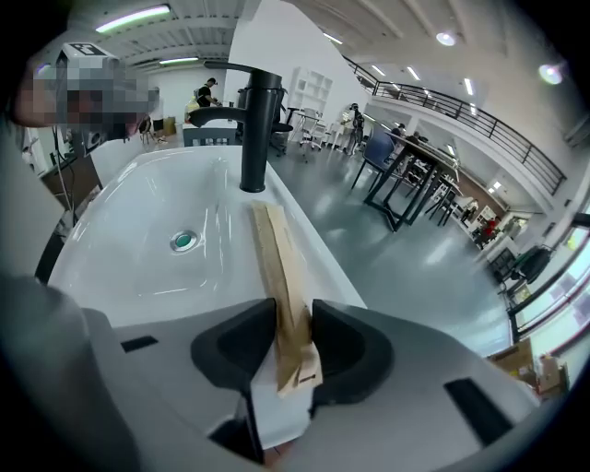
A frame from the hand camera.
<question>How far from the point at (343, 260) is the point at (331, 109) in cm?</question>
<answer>443.1</answer>
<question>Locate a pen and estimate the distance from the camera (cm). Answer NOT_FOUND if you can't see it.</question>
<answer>NOT_FOUND</answer>
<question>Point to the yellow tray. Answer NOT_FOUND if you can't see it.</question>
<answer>NOT_FOUND</answer>
